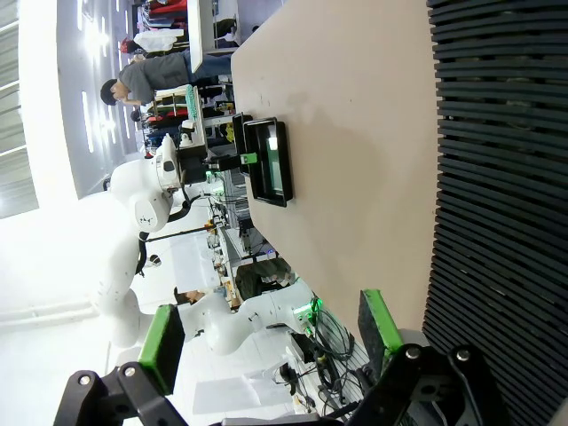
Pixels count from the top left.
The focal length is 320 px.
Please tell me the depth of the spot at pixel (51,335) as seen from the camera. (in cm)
Depth: 364.3 centimetres.

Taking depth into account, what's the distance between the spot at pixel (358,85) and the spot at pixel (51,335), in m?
About 5.186 metres.

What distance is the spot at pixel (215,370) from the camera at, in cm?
Approximately 308.3 centimetres.

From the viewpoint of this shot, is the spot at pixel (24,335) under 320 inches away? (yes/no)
Yes

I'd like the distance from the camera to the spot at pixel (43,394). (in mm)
Approximately 2732 millimetres.

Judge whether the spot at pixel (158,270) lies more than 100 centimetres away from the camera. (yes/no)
Yes

